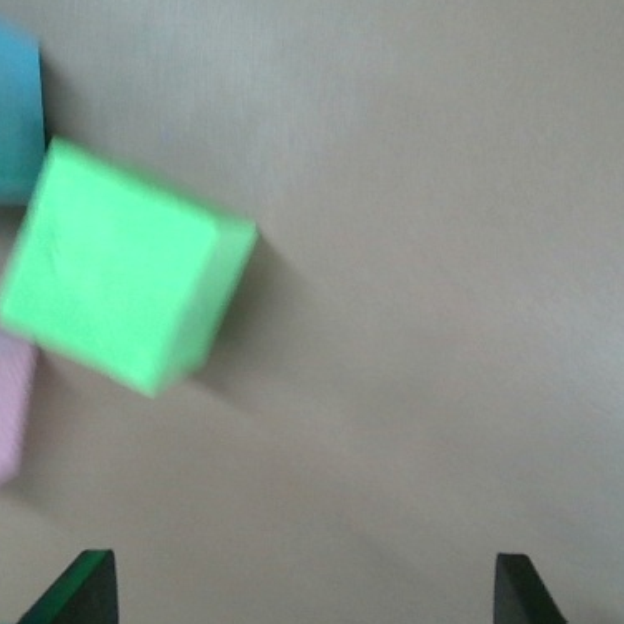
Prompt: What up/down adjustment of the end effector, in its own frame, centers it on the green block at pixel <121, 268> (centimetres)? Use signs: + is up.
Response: 8.3

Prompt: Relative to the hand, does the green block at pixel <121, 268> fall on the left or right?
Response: left

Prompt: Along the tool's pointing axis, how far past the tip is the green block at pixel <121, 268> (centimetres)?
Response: 5.8

